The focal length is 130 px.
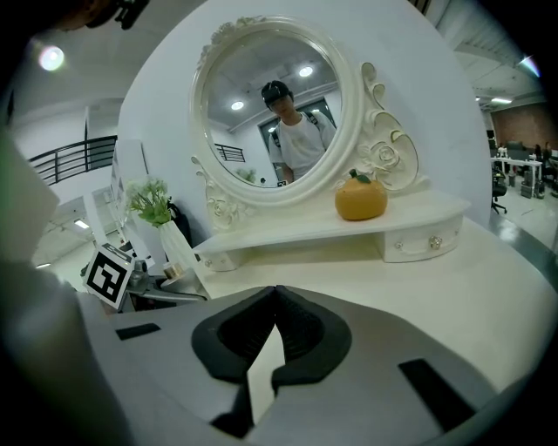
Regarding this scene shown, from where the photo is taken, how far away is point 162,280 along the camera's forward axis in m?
0.19

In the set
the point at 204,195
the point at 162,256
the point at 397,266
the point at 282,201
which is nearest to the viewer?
the point at 397,266

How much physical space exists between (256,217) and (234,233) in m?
0.10

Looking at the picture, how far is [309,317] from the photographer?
0.219 feet

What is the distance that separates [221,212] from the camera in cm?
43.8

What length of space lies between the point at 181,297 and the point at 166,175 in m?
0.93

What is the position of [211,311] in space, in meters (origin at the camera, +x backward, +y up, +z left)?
(-0.067, -0.056, 0.042)

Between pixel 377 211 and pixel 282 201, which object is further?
pixel 282 201

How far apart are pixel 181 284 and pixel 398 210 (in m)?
0.40

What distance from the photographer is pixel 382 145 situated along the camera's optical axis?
216 millimetres

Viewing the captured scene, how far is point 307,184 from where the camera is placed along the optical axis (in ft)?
1.01

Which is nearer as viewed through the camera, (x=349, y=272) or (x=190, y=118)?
(x=349, y=272)

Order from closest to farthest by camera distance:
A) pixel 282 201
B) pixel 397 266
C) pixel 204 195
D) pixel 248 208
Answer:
pixel 397 266
pixel 282 201
pixel 248 208
pixel 204 195

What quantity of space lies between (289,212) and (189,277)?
0.906ft

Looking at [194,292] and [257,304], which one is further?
[194,292]

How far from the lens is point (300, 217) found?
0.35m

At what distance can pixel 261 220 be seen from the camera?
40.9cm

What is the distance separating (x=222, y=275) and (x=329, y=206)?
1.200ft

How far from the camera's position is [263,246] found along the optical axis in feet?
1.40

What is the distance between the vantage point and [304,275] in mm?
267

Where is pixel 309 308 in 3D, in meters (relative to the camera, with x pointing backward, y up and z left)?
(-0.071, -0.054, -0.019)

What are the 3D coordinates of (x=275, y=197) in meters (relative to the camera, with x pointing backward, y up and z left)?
(-0.349, 0.063, 0.007)

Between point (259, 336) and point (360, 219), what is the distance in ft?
0.75
